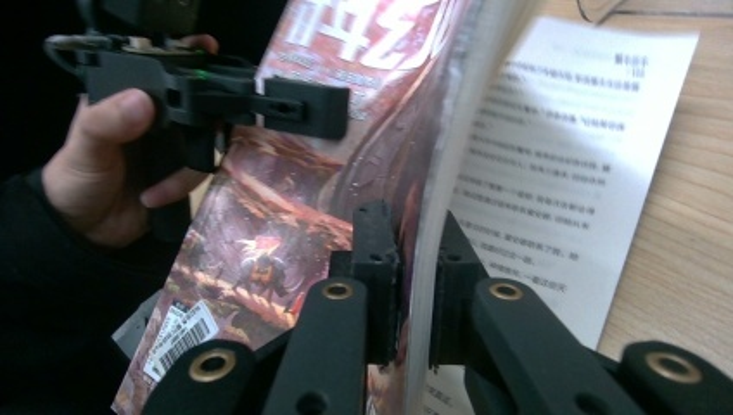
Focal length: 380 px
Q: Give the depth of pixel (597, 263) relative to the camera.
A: 5.6 inches, roughly.
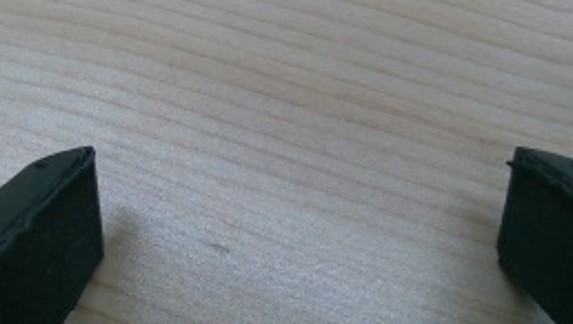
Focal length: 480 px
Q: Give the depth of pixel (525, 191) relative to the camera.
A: 3.3 inches, roughly.
